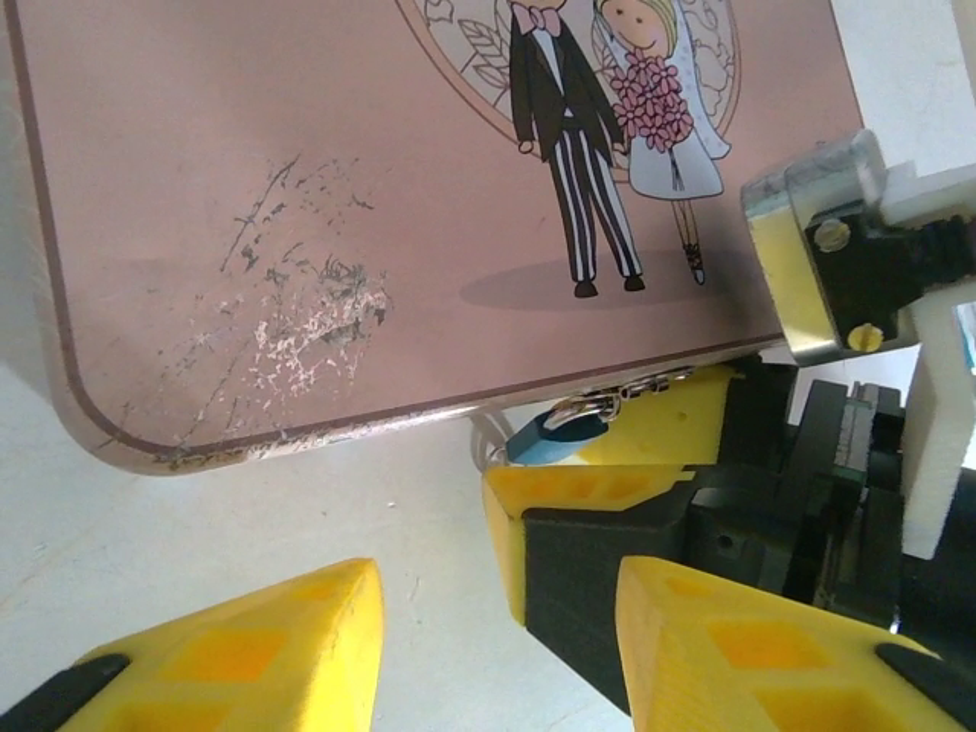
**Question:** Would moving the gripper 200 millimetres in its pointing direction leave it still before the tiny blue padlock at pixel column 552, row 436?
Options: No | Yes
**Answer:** No

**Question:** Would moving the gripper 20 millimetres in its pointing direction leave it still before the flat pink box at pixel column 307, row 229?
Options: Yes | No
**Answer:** Yes

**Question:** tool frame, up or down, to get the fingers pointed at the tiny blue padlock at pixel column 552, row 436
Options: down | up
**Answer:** down

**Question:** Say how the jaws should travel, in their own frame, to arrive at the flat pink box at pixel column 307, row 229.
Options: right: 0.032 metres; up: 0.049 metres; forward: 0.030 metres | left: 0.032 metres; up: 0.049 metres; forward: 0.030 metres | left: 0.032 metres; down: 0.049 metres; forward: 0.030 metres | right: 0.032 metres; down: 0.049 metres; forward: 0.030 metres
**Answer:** left: 0.032 metres; up: 0.049 metres; forward: 0.030 metres

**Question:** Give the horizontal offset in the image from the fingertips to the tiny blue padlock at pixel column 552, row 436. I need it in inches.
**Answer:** right: 0.7 inches

